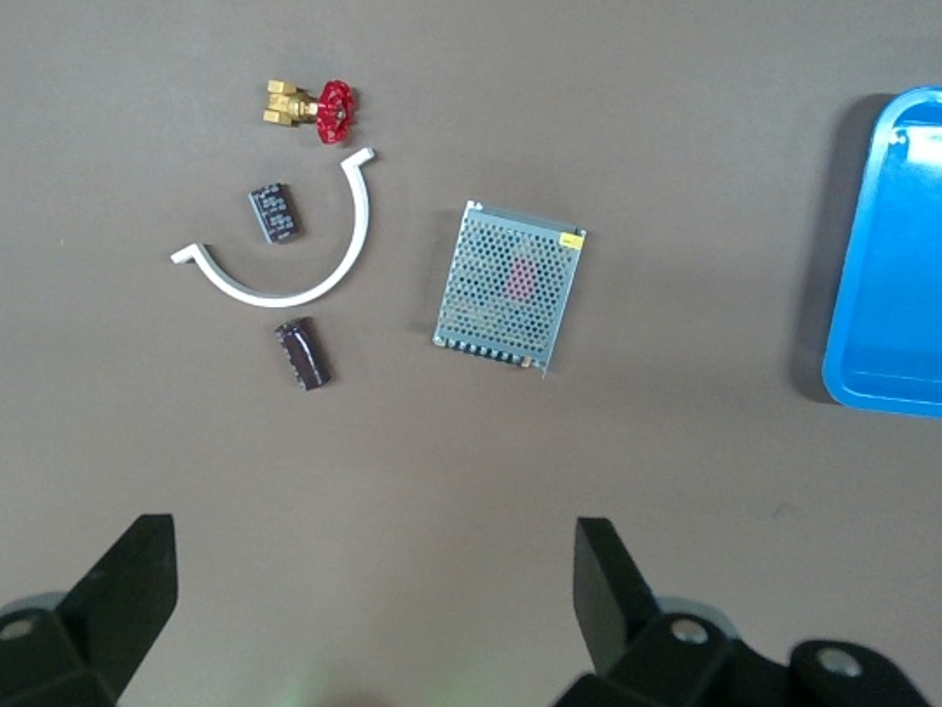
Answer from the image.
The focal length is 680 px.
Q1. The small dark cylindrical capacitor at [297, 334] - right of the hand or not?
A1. No.

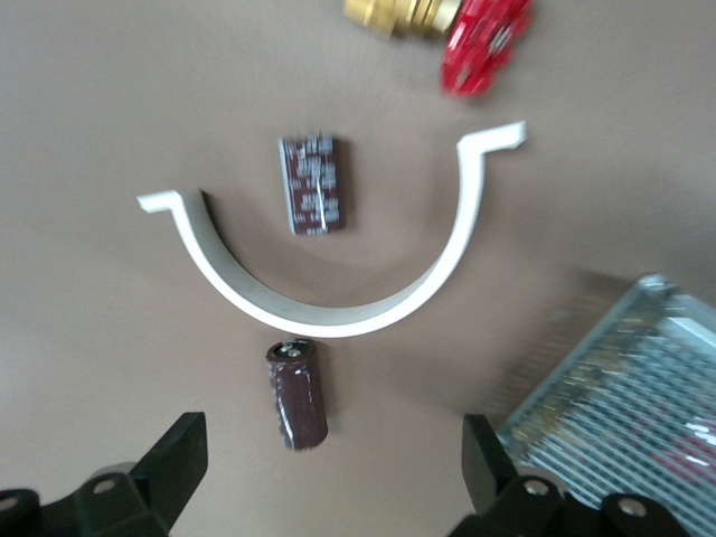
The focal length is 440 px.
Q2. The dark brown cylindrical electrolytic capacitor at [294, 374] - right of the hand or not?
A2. No.

